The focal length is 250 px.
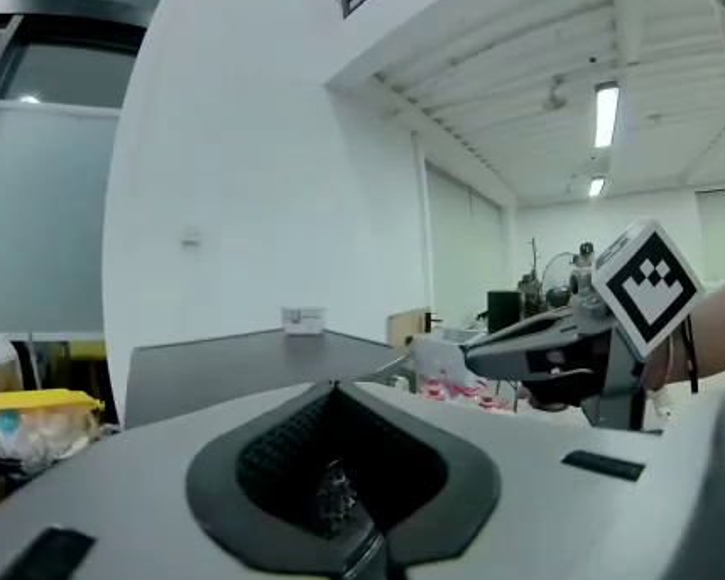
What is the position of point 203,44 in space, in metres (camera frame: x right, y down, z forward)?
(-0.822, -1.298, 0.823)

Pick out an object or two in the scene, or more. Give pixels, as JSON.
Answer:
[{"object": "yellow-lidded tub", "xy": [39, 411]}]

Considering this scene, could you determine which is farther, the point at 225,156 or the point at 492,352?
the point at 225,156

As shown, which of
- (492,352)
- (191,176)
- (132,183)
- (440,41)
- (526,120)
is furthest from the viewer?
(526,120)

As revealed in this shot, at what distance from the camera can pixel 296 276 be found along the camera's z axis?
136.9 centimetres

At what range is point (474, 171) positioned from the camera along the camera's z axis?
3.106m

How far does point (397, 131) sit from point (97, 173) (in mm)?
2247

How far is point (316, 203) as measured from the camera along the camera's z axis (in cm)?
143.7

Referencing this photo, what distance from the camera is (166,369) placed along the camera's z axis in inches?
17.91

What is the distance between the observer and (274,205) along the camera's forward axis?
4.080ft

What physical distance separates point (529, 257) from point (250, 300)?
4.881 metres

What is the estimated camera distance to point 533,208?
4.305m

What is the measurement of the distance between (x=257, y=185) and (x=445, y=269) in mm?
2262

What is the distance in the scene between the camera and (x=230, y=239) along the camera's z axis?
43.04 inches

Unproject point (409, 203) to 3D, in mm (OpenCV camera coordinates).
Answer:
(423, -741, 2131)

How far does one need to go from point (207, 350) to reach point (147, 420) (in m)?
0.361

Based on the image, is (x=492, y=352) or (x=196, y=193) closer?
(x=492, y=352)

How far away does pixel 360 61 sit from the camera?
1.242 m
